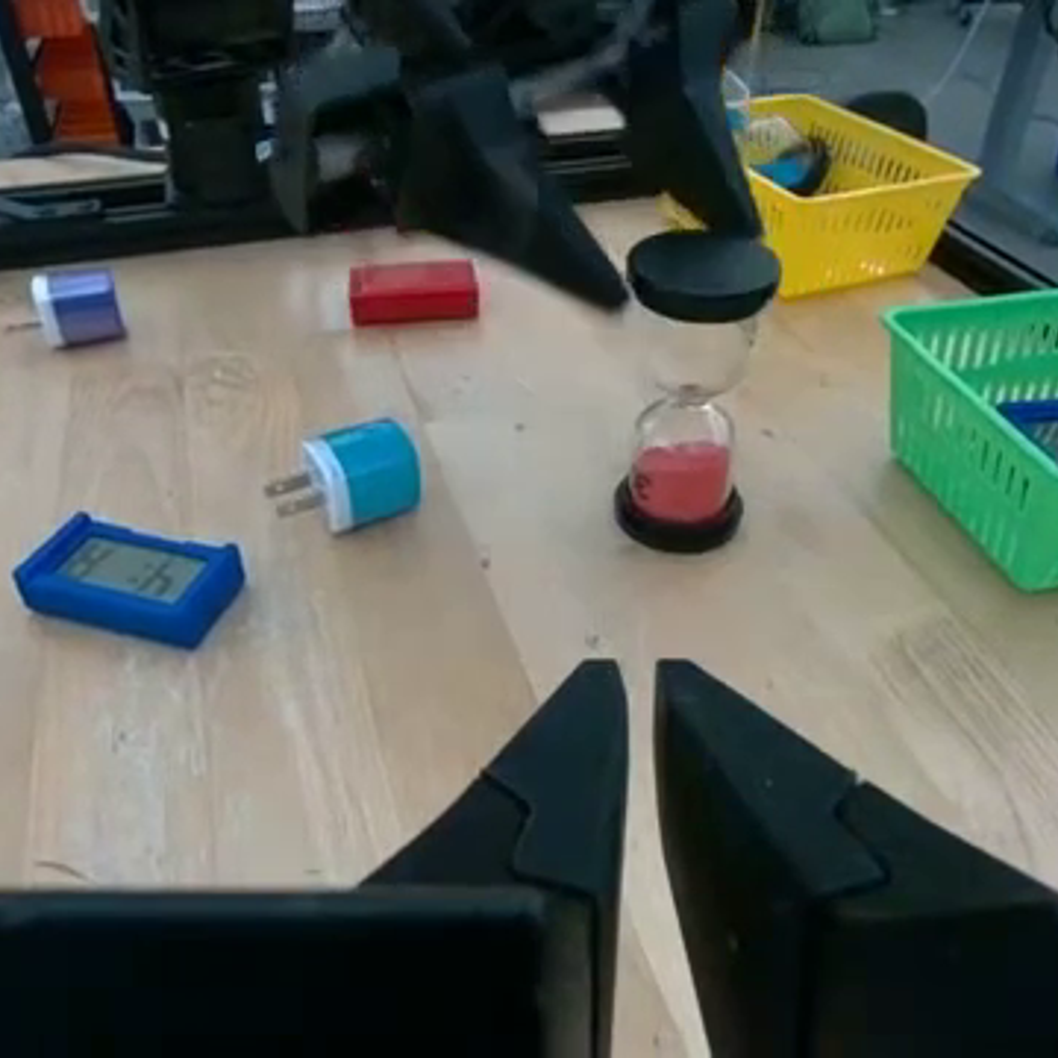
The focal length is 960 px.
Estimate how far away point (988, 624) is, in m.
0.31
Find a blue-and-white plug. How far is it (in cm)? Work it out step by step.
Pixel: (357, 480)
Edges: (284, 499), (415, 456)
Apparent span = sqrt((415 - 284)^2 + (499 - 456)^2) = 138 px
Real span ≈ 4.8 cm
Distance from the camera = focal length * real span / apparent span = 960 * 4.8 / 138 = 33.4 cm
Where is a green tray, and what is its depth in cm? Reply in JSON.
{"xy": [971, 342], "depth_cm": 36.8}
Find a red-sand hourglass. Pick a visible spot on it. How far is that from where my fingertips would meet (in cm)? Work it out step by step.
Where the fingertips would meet: at (633, 698), depth ≈ 10.9 cm
Red-sand hourglass: at (703, 277), depth ≈ 28.1 cm
Forward = object depth - fingertip depth = 28.1 - 10.9 = 17.2 cm
Right of the fingertips ≈ 3.7 cm
Down from the fingertips ≈ -9.5 cm
Distance = sqrt(forward^2 + right^2 + down^2) = sqrt(17.2^2 + 3.7^2 + (-9.5)^2) = 20.0 cm
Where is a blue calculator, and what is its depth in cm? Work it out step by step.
Pixel: (142, 586)
Edges: (30, 558), (231, 601)
Apparent span = sqrt((231 - 30)^2 + (601 - 558)^2) = 206 px
Real span ≈ 6.5 cm
Distance from the camera = focal length * real span / apparent span = 960 * 6.5 / 206 = 30.3 cm
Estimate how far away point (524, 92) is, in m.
0.29
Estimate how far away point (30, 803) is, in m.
0.25
